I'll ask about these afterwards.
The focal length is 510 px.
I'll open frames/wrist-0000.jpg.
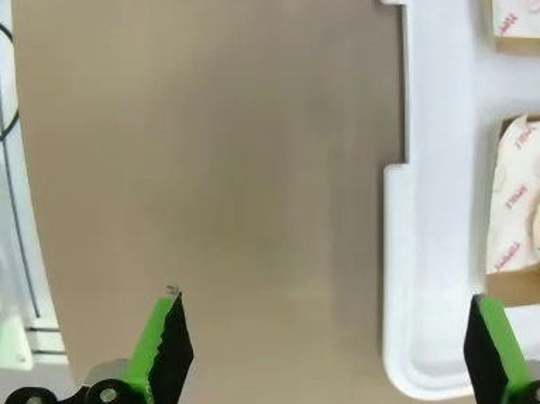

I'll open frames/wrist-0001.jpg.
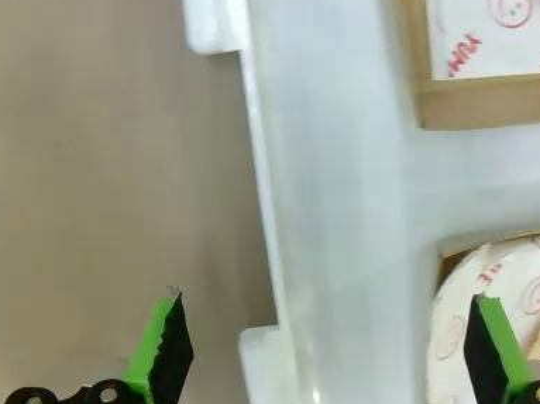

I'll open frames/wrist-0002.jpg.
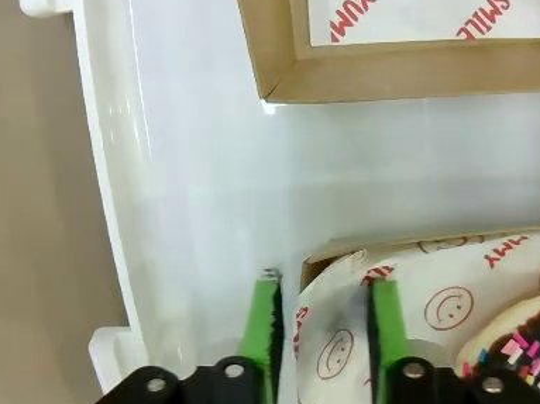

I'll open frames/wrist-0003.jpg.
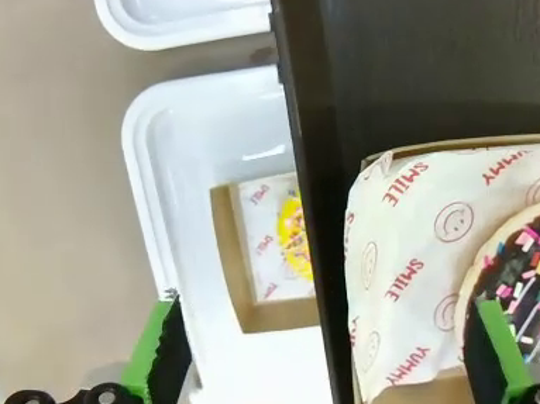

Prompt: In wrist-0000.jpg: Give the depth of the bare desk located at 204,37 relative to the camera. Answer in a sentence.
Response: The camera is separated from the bare desk located at 204,37 by 30.6 cm.

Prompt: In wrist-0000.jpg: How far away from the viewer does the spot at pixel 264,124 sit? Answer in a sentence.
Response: The scene depth at the spot at pixel 264,124 is 32.1 cm.

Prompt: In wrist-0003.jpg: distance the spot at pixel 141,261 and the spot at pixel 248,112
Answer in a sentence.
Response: Measured point to point, the spot at pixel 141,261 and the spot at pixel 248,112 are 16.6 cm apart.

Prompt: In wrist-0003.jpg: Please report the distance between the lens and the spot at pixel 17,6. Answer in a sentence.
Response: The distance between the lens and the spot at pixel 17,6 is 37.2 cm.

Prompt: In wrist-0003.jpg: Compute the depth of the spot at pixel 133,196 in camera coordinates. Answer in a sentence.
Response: The estimated depth of the spot at pixel 133,196 from the camera is 42.1 cm.

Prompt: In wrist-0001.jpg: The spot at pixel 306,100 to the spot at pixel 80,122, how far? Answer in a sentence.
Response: Measured point to point, the spot at pixel 306,100 and the spot at pixel 80,122 are 8.7 cm apart.

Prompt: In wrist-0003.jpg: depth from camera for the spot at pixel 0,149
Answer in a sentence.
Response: By my estimate, the spot at pixel 0,149 is 41.4 cm from the camera.

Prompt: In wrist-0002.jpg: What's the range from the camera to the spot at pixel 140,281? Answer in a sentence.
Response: From where the picture was taken, the spot at pixel 140,281 is about 15.7 cm away.

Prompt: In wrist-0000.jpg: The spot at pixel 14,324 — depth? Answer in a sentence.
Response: By my estimate, the spot at pixel 14,324 is 51.6 cm from the camera.

